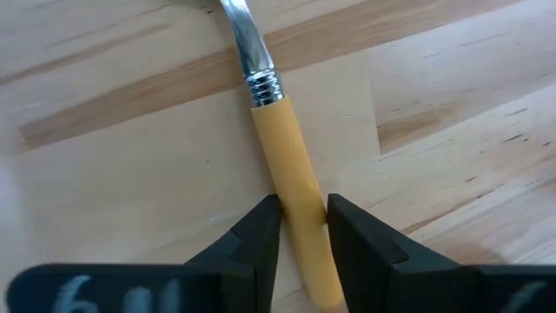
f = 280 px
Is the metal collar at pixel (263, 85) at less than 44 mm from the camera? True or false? false
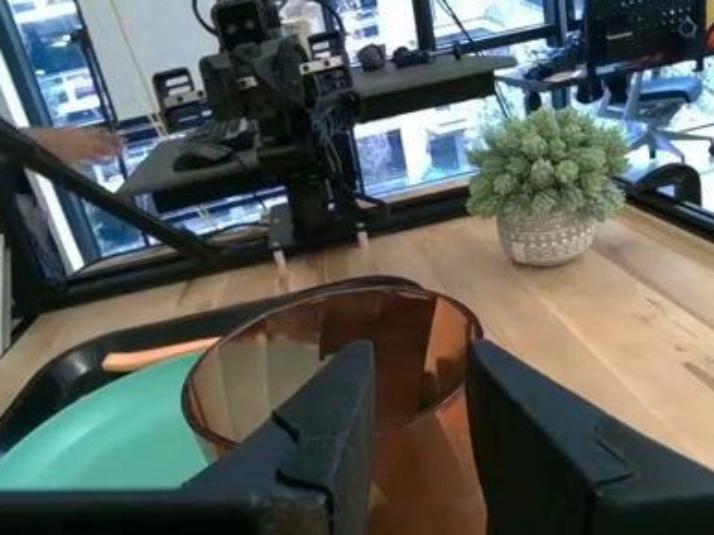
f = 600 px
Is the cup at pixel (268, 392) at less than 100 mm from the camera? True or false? false
